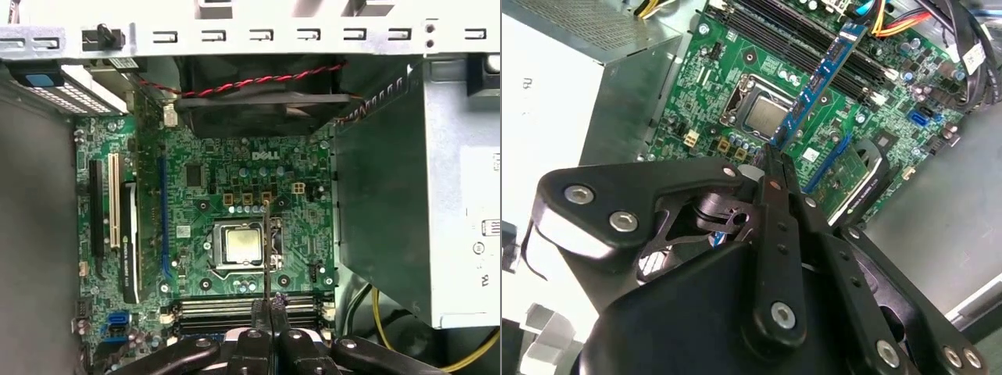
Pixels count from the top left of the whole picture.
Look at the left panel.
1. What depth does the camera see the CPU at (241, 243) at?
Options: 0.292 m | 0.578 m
0.292 m
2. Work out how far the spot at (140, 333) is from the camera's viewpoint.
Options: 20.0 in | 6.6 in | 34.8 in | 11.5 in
11.5 in
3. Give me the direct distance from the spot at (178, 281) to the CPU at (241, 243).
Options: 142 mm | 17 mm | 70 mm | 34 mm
70 mm
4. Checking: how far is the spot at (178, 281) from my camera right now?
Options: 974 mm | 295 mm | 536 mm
295 mm
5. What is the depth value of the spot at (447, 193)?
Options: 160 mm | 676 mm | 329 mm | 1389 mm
160 mm
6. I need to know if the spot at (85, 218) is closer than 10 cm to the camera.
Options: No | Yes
No
